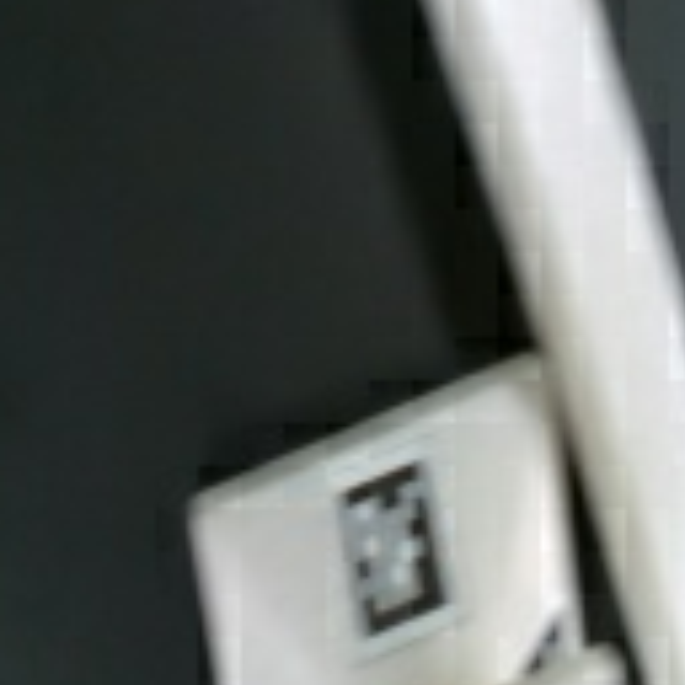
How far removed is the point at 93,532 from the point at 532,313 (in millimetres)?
105

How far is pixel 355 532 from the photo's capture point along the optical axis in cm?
18.9

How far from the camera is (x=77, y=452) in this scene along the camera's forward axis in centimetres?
19.0

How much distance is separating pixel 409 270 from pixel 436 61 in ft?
0.089

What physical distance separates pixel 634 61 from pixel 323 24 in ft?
0.239

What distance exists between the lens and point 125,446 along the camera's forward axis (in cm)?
19.1

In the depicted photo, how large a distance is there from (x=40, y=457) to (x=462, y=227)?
0.102 metres

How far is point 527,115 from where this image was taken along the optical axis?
166 mm

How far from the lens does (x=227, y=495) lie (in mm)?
192

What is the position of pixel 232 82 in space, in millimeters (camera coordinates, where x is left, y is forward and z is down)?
(24, 186, -32)

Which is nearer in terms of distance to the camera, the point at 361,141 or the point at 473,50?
the point at 473,50

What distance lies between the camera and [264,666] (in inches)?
7.50

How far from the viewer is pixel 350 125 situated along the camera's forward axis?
192 mm

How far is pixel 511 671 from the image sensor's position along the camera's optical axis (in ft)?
0.612

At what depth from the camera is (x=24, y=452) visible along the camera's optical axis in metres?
0.188

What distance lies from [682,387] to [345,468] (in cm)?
7.1

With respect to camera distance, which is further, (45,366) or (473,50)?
(45,366)

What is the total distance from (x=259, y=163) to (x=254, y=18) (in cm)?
1.8

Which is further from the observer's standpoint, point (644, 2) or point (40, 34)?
point (644, 2)

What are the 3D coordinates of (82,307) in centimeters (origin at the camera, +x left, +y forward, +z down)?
(5.8, 18.6, -0.4)

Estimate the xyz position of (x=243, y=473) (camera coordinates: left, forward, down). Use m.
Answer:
(0.023, 0.197, 0.017)
